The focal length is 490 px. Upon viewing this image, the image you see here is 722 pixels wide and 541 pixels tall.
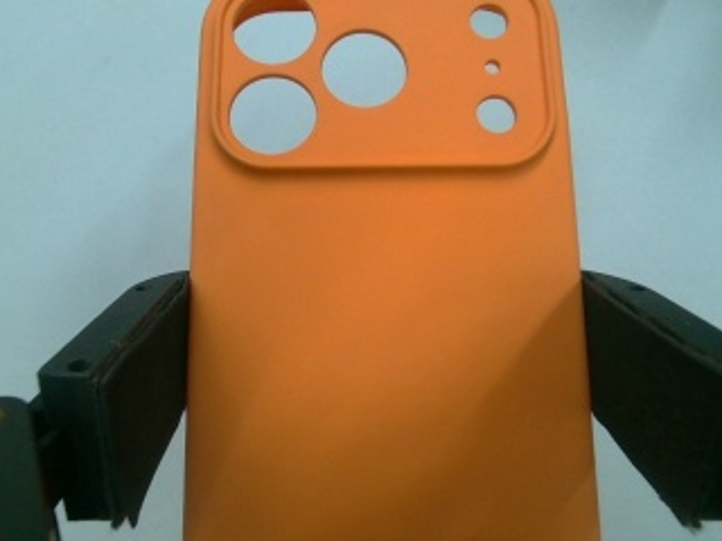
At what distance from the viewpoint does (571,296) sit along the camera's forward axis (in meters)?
0.087

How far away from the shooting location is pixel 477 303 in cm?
8.5

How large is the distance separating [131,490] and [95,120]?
22.9 cm

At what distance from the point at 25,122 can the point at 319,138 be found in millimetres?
229

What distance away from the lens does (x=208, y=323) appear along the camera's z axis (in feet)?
0.271

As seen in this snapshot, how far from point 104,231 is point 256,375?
165 mm

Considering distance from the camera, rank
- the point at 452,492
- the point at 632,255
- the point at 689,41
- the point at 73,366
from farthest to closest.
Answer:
the point at 689,41
the point at 632,255
the point at 452,492
the point at 73,366

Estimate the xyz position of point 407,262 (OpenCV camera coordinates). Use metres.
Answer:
(0.008, -0.001, 0.085)

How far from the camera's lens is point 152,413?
7.0 centimetres

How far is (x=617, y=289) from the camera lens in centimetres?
8.2

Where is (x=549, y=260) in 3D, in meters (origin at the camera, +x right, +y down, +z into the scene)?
(0.033, -0.002, 0.087)

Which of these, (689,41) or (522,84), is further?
(689,41)

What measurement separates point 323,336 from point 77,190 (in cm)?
19.3

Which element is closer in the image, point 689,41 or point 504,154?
point 504,154

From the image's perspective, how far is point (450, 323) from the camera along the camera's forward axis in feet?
0.277

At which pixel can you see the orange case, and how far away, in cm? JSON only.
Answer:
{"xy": [384, 336], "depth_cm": 8.3}

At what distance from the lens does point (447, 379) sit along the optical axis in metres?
0.083

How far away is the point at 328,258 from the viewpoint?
85 millimetres
